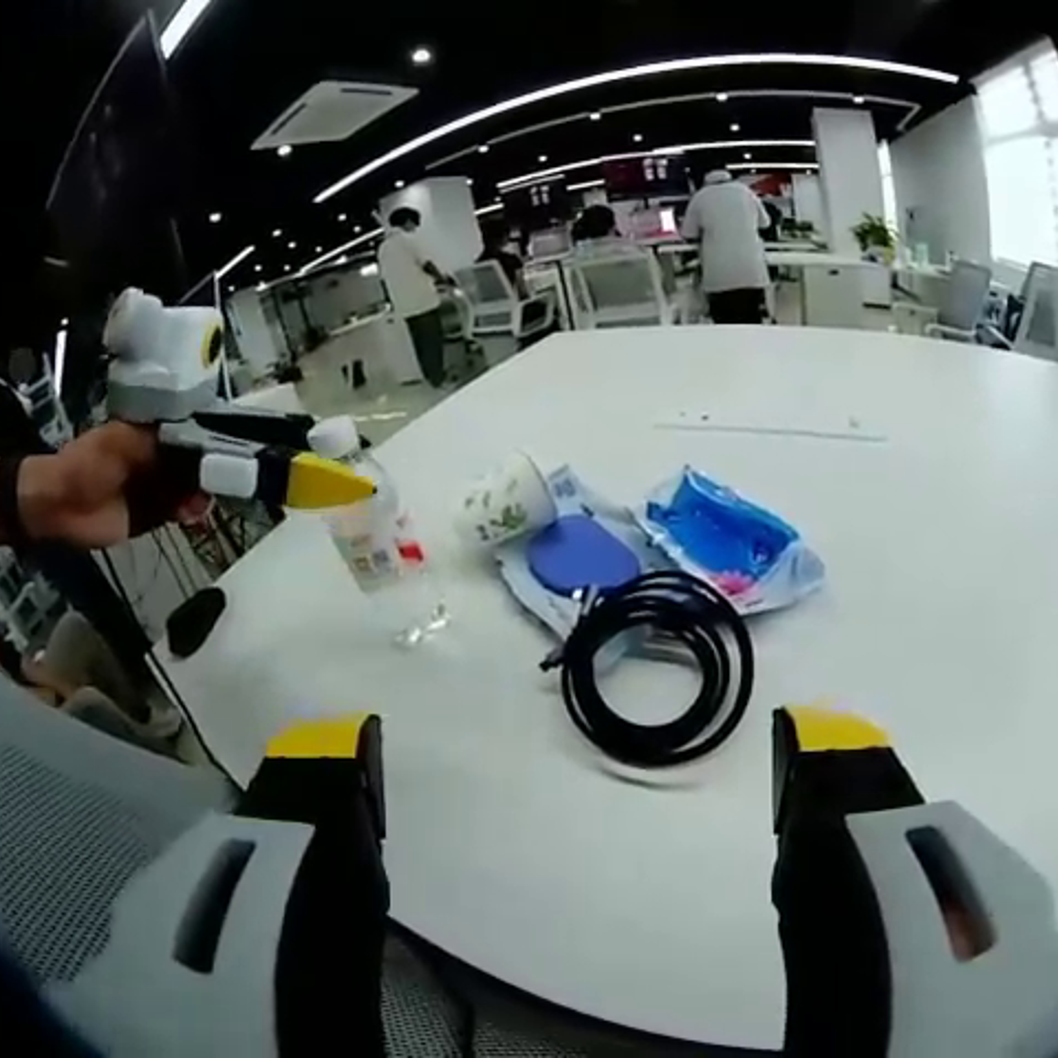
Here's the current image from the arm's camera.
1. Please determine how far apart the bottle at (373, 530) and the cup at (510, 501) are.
around 5.0 inches
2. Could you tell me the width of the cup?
around 3.2 inches
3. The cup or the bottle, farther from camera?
the cup
